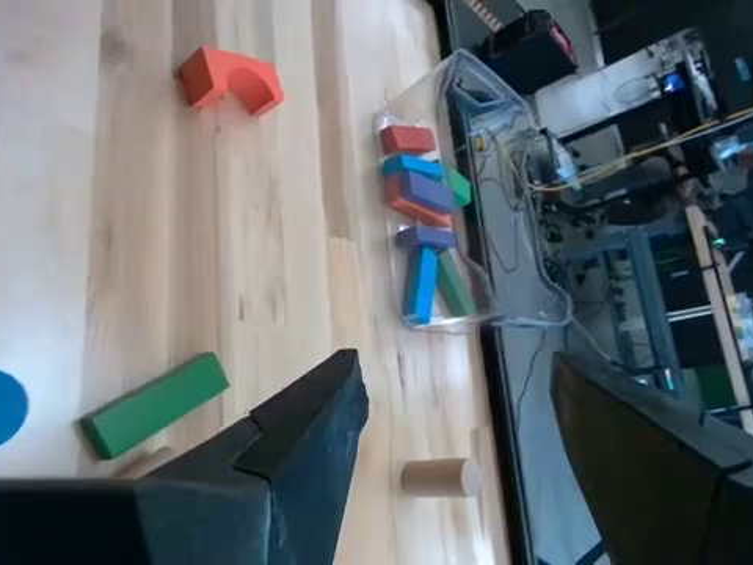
Pick the item nearer the photo's left edge: the green bar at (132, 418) or the tan cylinder at (443, 477)?
A. the green bar B. the tan cylinder
Answer:
A. the green bar
If the image were flipped vertically, which would be further left, the tan cylinder at (443, 477) or the green bar?
A. the tan cylinder B. the green bar
Answer:
B. the green bar
